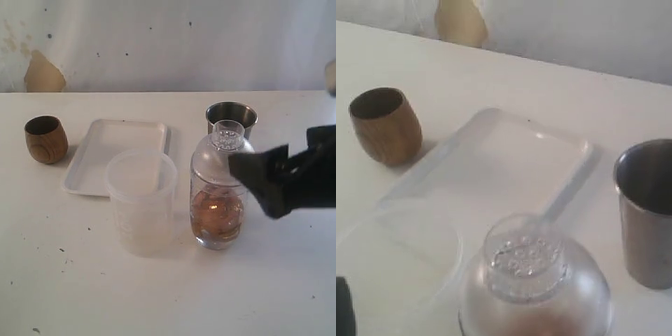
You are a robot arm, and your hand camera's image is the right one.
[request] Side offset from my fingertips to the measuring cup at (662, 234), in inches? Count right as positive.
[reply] 3.8
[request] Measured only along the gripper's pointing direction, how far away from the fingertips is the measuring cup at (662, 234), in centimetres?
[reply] 22.0
